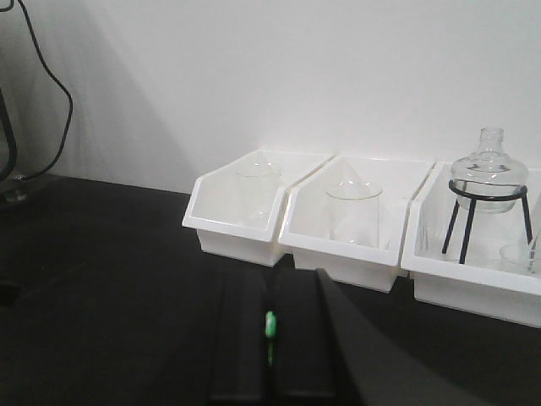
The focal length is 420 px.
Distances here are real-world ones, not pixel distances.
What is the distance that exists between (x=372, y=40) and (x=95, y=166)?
72.6 centimetres

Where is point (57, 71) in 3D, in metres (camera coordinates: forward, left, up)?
(0.987, 0.499, 0.277)

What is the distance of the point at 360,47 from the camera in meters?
0.636

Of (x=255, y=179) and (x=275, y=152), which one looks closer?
(x=255, y=179)

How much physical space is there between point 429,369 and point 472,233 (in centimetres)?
17.8

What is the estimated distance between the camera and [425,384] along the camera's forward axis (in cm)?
6.8

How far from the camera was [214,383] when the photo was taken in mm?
74

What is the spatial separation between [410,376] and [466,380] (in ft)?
1.220

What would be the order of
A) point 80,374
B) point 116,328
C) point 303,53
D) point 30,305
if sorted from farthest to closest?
point 303,53 → point 30,305 → point 116,328 → point 80,374

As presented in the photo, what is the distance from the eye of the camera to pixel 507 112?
1.872ft

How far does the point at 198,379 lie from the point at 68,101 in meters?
1.066

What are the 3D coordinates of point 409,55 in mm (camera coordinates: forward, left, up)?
(606, -201, 194)

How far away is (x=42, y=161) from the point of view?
1.136 meters

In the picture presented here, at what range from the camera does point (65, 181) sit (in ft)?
3.477

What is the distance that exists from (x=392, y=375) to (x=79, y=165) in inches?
43.83

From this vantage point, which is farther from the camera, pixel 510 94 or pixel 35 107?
pixel 35 107

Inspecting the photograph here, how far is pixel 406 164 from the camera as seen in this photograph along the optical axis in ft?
2.145

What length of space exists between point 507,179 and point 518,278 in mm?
105

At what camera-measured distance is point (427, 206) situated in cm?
51.1

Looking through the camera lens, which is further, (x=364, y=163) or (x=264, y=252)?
(x=364, y=163)

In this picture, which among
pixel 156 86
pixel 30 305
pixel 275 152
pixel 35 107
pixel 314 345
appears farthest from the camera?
pixel 35 107

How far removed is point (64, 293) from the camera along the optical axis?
1.863 ft

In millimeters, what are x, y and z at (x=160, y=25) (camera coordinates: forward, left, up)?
(804, 210, 314)
